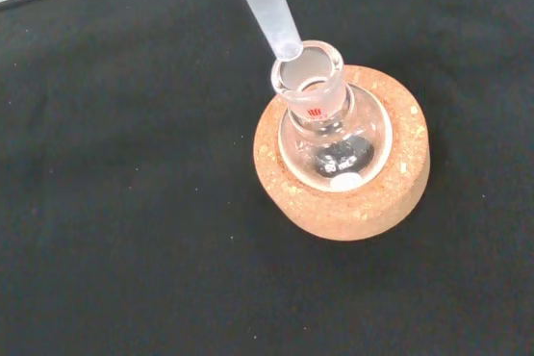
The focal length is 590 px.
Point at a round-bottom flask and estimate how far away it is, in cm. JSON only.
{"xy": [329, 135], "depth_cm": 24.0}
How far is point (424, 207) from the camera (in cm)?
26.7
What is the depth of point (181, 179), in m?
0.32
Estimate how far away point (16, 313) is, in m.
0.32
